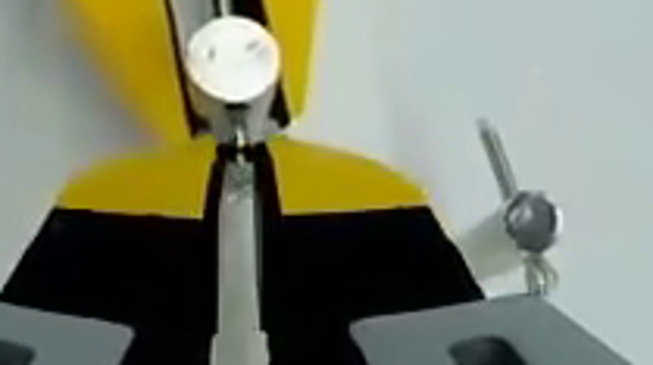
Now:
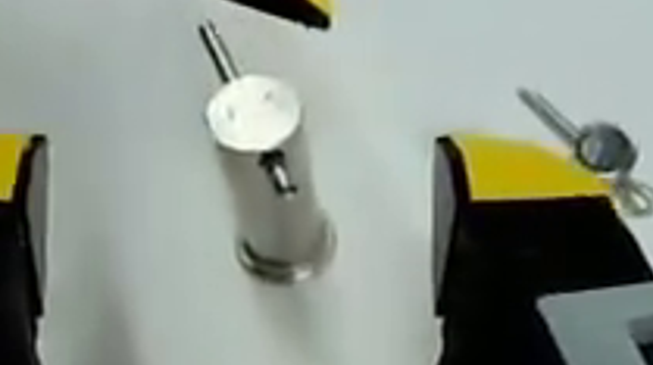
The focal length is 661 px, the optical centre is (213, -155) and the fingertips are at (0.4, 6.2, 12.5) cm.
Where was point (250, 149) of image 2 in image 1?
[217, 95]
